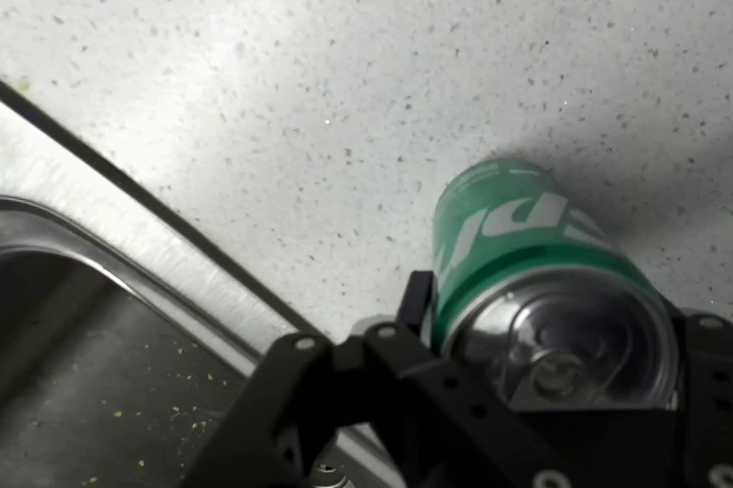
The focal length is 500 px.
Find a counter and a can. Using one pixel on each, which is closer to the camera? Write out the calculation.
Counter: at (313, 137), depth ≈ 20.7 cm
Can: at (556, 280), depth ≈ 12.1 cm
Comparison: 12.1 < 20.7
Closer: can
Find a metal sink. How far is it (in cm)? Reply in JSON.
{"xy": [59, 178], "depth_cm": 21.4}
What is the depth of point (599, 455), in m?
0.09
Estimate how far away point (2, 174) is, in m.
0.21
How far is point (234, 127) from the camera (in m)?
0.21
